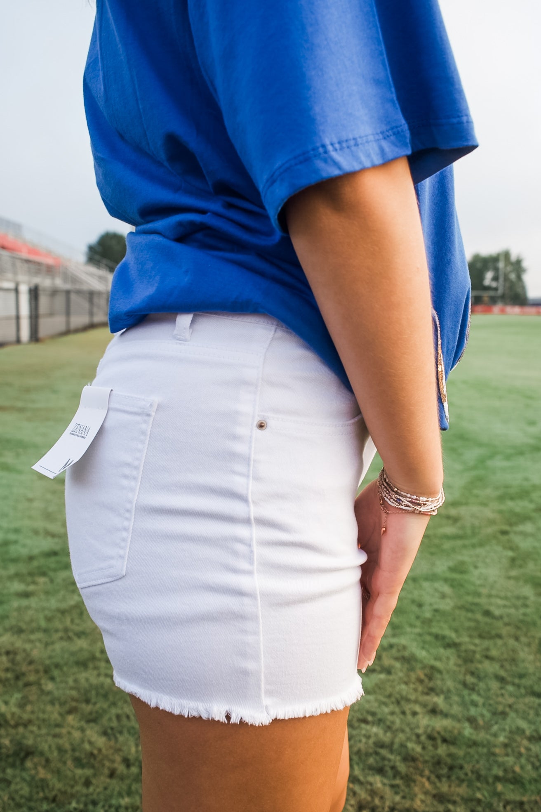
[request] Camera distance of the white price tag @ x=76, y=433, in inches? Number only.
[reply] 27.8
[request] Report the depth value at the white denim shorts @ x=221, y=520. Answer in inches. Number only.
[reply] 24.5
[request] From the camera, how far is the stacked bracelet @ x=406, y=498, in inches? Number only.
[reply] 26.9
